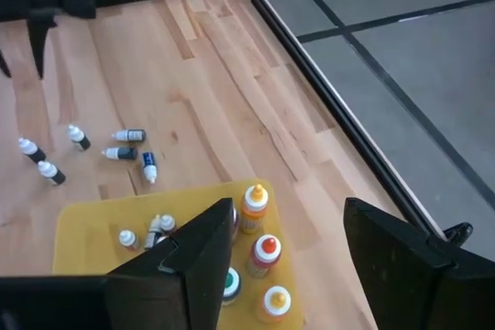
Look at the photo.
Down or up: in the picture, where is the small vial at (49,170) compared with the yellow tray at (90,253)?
Up
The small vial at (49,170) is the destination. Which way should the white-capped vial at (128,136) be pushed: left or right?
Left
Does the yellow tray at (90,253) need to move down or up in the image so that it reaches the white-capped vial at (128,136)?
Up
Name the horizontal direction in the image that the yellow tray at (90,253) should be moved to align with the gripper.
Right
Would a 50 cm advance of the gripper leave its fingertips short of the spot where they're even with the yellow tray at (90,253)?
Nope
